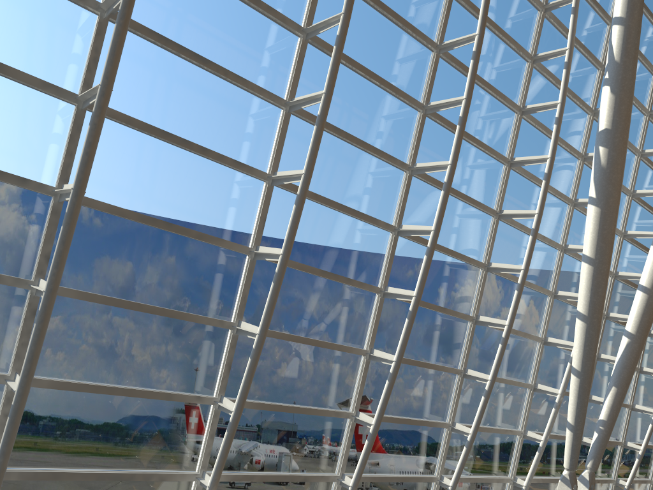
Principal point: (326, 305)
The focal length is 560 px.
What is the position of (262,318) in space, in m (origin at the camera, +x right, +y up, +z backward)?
(-0.87, -0.17, -7.59)

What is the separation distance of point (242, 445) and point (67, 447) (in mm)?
2518

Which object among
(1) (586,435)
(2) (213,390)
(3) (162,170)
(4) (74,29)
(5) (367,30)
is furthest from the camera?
(1) (586,435)

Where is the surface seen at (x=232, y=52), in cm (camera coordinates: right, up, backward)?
(-129, 348, -773)

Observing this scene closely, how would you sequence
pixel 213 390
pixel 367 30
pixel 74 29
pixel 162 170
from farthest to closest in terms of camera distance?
pixel 367 30, pixel 213 390, pixel 162 170, pixel 74 29

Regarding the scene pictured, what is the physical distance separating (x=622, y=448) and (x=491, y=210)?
31.3ft

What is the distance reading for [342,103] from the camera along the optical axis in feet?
29.4

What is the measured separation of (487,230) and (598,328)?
2.93 m

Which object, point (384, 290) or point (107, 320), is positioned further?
point (384, 290)

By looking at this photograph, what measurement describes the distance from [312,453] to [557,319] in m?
7.50

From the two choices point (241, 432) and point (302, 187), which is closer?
point (302, 187)

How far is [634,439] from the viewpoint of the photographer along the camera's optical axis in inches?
673

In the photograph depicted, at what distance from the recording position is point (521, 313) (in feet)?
41.6

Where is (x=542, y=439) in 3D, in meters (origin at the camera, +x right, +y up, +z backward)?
(4.89, -3.01, -12.71)

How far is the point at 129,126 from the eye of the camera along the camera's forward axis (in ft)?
23.0

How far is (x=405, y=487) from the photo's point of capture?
36.0 feet

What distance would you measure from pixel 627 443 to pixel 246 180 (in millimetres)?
14222

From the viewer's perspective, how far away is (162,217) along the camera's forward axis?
7404mm

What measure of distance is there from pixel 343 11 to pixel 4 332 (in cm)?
590

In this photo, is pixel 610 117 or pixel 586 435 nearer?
pixel 610 117

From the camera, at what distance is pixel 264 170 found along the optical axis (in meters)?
8.25

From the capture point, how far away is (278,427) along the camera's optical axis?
8.94 m

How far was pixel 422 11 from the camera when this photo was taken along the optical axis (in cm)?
978
